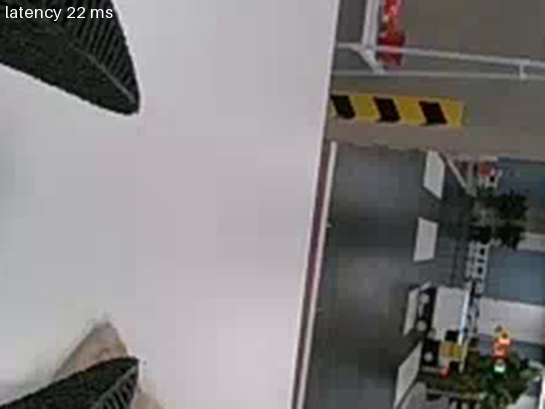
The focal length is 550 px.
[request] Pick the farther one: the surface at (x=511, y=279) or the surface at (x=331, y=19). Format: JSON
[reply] {"estimate": "surface at (x=511, y=279)"}
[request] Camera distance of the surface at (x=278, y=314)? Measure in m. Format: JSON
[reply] {"estimate_m": 0.57}
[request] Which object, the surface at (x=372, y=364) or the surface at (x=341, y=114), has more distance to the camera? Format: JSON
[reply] {"estimate": "surface at (x=372, y=364)"}
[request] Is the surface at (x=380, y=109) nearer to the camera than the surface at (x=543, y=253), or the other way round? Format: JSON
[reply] {"estimate": "surface at (x=380, y=109)"}
